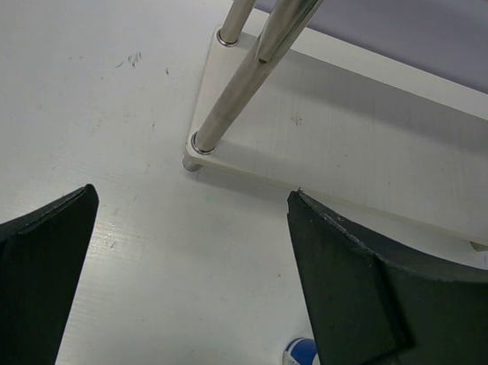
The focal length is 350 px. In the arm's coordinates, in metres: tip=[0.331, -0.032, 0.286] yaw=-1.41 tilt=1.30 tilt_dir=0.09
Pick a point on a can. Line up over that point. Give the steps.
Can: at (300, 352)
Where the gripper would land: (135, 262)
Gap right in the image ≈ 0.184 m
Gap up in the image ≈ -0.090 m
Image right, in the arm's axes = (cos(yaw), sin(yaw)) = (cos(-1.41), sin(-1.41)) = (0.160, -0.987)
Image up, in the arm's axes = (-sin(yaw), cos(yaw)) = (0.987, 0.160)
Move = gap right * image right + gap up * image up = 0.184 * (0.160, -0.987) + (-0.090) * (0.987, 0.160) = (-0.059, -0.196) m
Target = tip + move = (0.331, -0.032) + (-0.059, -0.196) = (0.272, -0.228) m
Length of the move = sqrt((-0.059)^2 + (-0.196)^2) = 0.205 m
Lined up before moving (within 0.02 m)? 0.205 >= 0.02, so no
